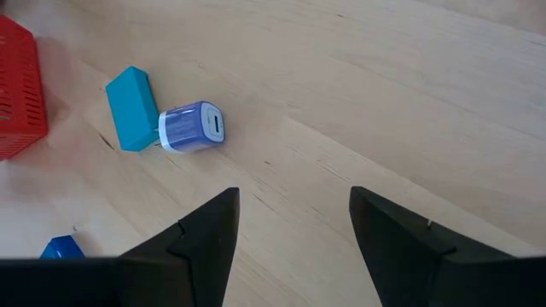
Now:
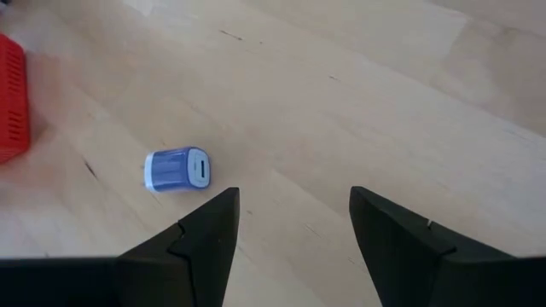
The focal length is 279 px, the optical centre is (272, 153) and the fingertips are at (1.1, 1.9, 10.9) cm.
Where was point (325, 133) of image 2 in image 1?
[339, 74]
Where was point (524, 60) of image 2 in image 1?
out of view
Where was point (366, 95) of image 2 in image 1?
[379, 29]
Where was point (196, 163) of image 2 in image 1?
[210, 118]
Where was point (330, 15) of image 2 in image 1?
out of view
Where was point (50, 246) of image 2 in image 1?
[79, 222]
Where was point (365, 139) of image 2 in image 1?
[383, 75]
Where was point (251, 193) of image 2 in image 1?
[267, 144]
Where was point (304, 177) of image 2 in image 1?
[321, 122]
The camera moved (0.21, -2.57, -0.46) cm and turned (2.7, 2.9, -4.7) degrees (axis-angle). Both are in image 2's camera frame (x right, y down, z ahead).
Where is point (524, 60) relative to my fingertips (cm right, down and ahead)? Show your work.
Match in image 1: out of view, so can't triangulate
Estimated depth ≈ 14.9 cm
Right of the camera = (x − centre x) × depth ÷ focal length = (524 − 272) × 14.9 ÷ 279 = 13.5 cm
Down from the camera = (y − centre y) × depth ÷ focal length = (60 − 153) × 14.9 ÷ 279 = -5.0 cm
Offset = (right, down, depth) − fingertips = (13.5, -5.0, 14.9) − (1.1, 1.9, 10.9) = (12.4, -6.9, 4.0) cm
Between the fingers? no
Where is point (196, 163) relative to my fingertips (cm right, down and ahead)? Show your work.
Match in image 1: (210, 118)
Lens distortion: small
Without the rotation = (210, 118) rotated by (-2.7, -2.9, 4.7) degrees = (198, 125)
Parallax in y = 125 − 163 = -38 px
Pixels from centre = 125 − 153 = -28 px
Depth = (focal length × move down − pixels from centre × move ahead) ÷ parallax = (279 × (-2.57) − (-28) × (-0.46)) ÷ (-38) = (-717.03 − 12.88) ÷ (-38) = -729.91 ÷ (-38) = 19.2 cm
Right of the camera = (x − centre x) × depth ÷ focal length = (196 − 272) × 19.2 ÷ 279 = -5.2 cm
Down from the camera = (y − centre y) × depth ÷ focal length = (163 − 153) × 19.2 ÷ 279 = 0.7 cm
Offset = (right, down, depth) − fingertips = (-5.2, 0.7, 19.2) − (1.1, 1.9, 10.9) = (-6.3, -1.2, 8.3) cm
Between the fingers? no
